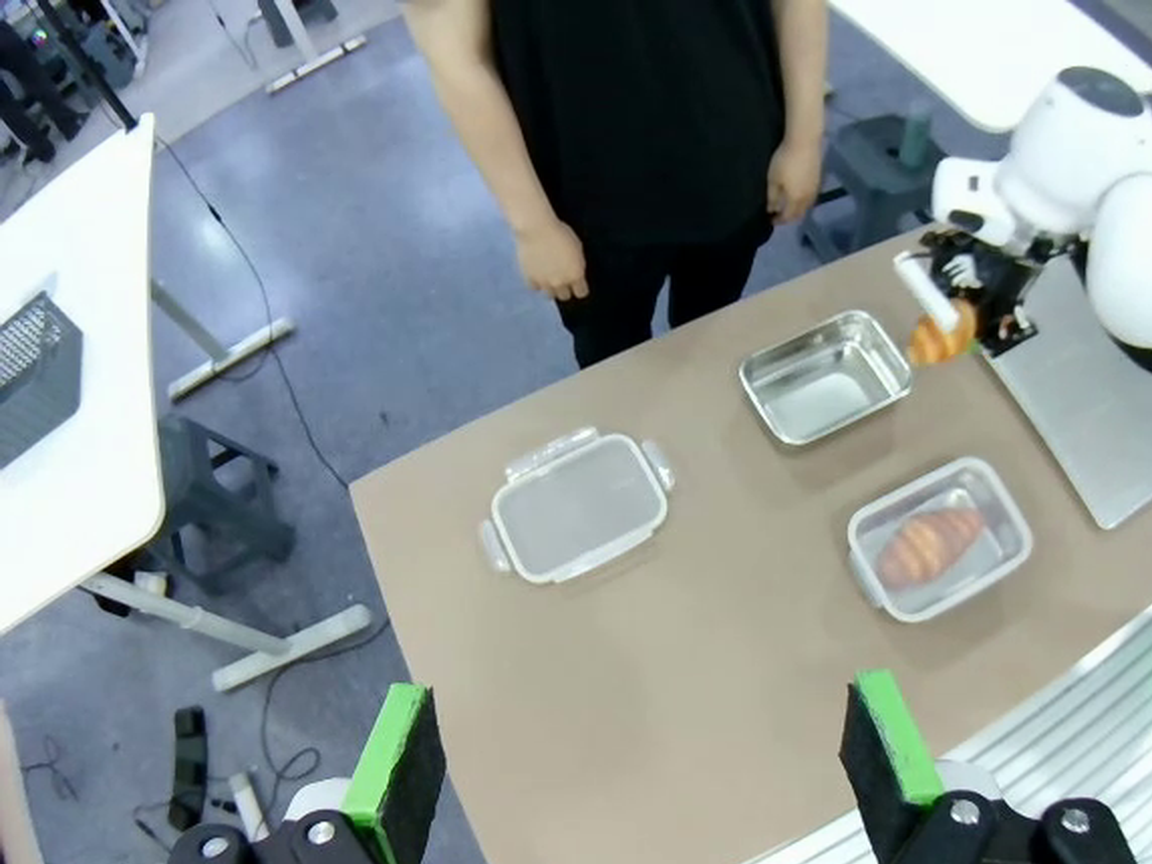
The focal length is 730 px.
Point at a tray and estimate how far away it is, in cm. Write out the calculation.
Position in the image: (820, 381)
Opposite edges: (758, 411), (893, 343)
Size in pixels = √((893 - 758)² + (411 - 343)²) = 151 px
Physical size ≈ 18.6 cm
Depth = focal length · physical size / size in pixels = 730 · 18.6 / 151 = 89.9 cm
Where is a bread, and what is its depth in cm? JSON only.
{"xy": [933, 538], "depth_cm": 74.2}
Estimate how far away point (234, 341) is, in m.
2.101
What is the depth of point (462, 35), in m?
0.617
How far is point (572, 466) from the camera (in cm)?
85.2
